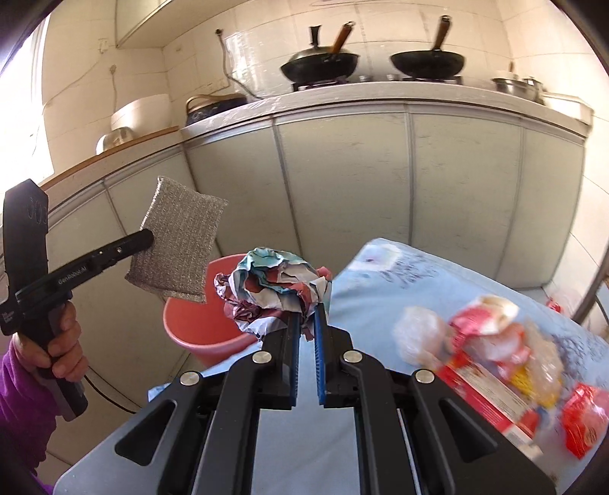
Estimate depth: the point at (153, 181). Around 635 mm
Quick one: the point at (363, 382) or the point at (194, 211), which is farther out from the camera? The point at (194, 211)
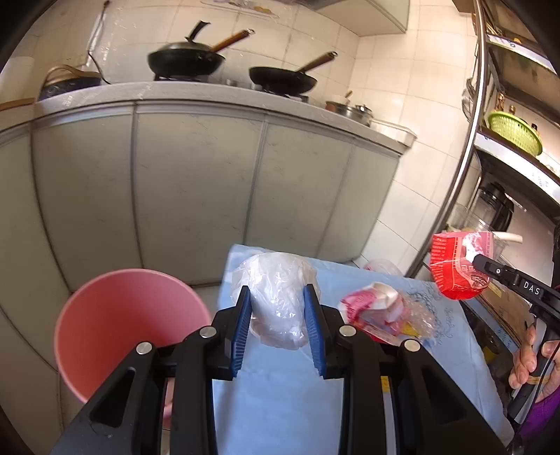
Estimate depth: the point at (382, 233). Around 1143 mm
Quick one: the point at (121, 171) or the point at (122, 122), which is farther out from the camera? The point at (121, 171)
